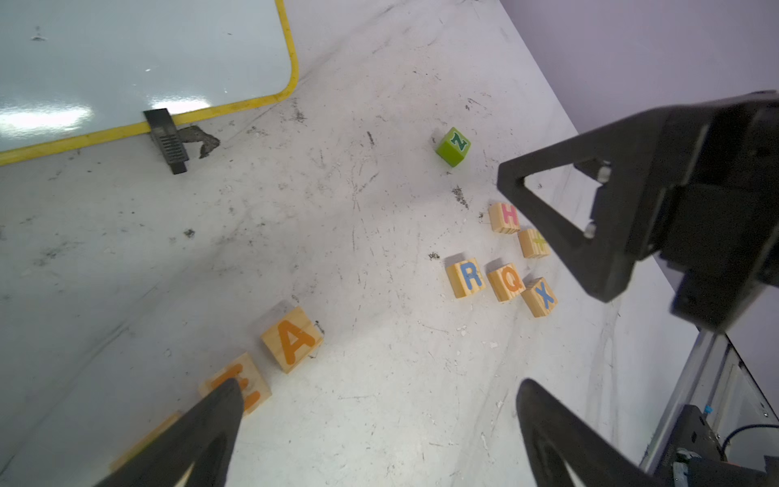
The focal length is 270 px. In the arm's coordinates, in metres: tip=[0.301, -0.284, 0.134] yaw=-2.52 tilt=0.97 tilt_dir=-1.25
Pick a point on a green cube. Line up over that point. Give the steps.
Green cube: at (454, 145)
Where the gripper would land: (317, 386)
Offset right in the image ~ 0.125 m
Offset up in the image ~ 0.228 m
Image right, in the arm's axes = (cos(yaw), sin(yaw)) = (cos(-2.52), sin(-2.52)) = (-0.813, -0.582)
Image up, in the arm's axes = (-sin(yaw), cos(yaw)) = (0.582, -0.813)
Move = offset right * image right + offset up * image up = 0.125 * (-0.813, -0.582) + 0.228 * (0.582, -0.813) = (0.031, -0.258) m
Target = tip + move = (0.301, -0.284) + (0.031, -0.258) = (0.332, -0.542) m
Length of the move = sqrt(0.031**2 + (-0.258)**2) = 0.260 m
Already lined up (within 0.02 m)? 0.260 >= 0.02, so no
